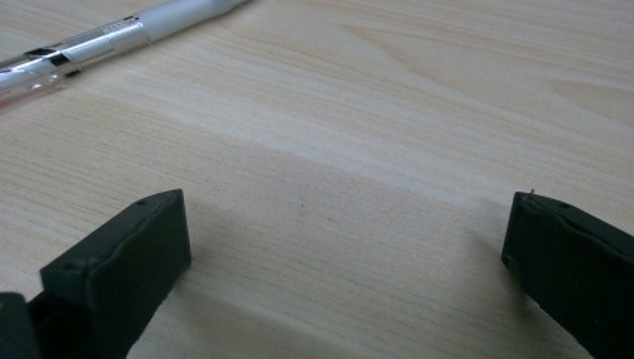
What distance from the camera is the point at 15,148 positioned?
0.114m

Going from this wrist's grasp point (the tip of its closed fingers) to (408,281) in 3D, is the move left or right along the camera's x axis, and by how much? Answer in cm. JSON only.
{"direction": "right", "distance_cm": 1.8}

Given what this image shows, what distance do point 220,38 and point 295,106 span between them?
0.050 metres

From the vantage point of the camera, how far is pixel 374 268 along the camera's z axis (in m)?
0.096

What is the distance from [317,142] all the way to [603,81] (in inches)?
4.66

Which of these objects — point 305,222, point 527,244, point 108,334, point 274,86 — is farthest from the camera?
point 274,86

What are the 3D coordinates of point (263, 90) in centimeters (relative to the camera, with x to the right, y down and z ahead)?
(-2.0, -3.5, 12.7)

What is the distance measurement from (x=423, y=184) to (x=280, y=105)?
0.060m

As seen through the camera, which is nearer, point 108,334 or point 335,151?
point 108,334

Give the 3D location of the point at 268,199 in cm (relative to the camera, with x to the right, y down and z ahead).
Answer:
(-1.6, 0.7, 10.6)

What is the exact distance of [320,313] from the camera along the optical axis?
0.295 feet

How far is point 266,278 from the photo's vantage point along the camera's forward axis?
0.309 ft

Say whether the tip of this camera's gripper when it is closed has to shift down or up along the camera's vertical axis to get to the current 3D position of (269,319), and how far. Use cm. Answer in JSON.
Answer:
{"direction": "down", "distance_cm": 3.2}

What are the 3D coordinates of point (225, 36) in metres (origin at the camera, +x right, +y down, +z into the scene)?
(-0.040, -0.062, 0.140)

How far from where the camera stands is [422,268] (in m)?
0.096

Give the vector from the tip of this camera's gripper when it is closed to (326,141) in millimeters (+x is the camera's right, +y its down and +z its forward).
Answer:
(-5, -20, 4)

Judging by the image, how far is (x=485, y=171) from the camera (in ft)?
0.363

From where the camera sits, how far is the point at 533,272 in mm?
75

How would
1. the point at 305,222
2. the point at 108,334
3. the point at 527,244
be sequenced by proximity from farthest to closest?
1. the point at 305,222
2. the point at 527,244
3. the point at 108,334

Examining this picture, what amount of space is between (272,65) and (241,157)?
0.045 metres

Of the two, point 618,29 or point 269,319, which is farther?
point 618,29

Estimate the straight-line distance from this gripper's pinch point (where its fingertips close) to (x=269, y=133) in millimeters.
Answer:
35

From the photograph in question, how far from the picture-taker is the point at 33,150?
0.114m

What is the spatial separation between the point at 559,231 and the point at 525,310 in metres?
0.036

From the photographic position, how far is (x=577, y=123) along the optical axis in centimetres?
12.0

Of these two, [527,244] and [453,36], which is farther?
[453,36]

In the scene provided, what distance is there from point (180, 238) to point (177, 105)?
0.215 feet
